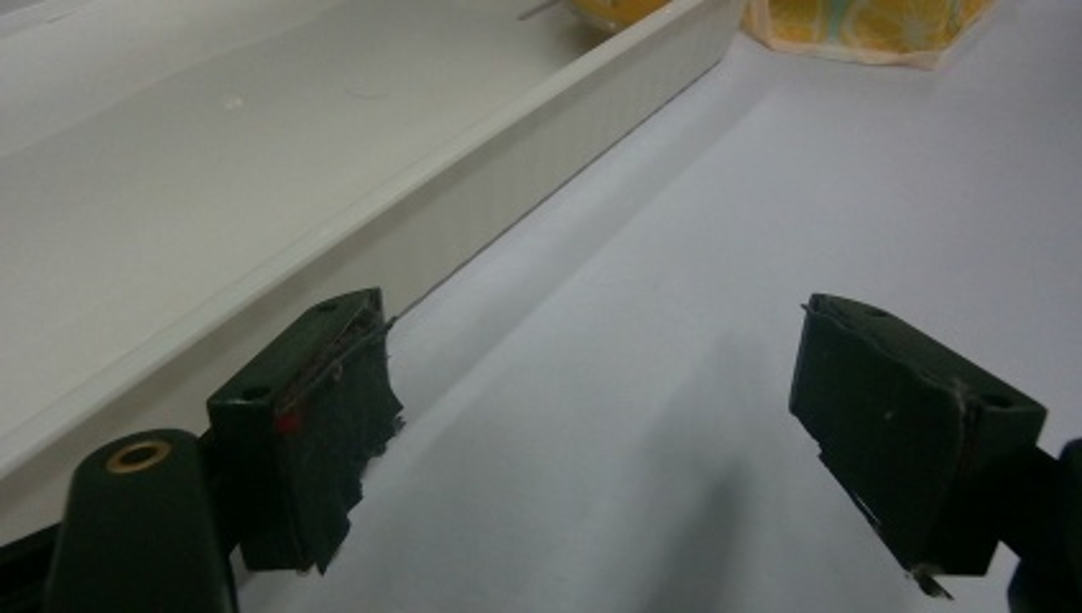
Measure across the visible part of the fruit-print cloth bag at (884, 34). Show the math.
Actual size ≈ 7.6 cm
Edges: (751, 34), (960, 34)
Size in pixels = 960 - 751 = 209 px
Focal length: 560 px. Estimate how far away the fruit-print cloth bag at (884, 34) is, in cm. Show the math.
Distance = focal length * actual size / size in pixels = 560 * 7.6 / 209 = 20.4 cm
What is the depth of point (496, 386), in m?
0.124
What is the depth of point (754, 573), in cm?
10.4
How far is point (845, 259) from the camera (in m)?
0.150
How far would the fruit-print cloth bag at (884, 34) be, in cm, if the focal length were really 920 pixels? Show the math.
Distance = focal length * actual size / size in pixels = 920 * 7.6 / 209 = 33.5 cm
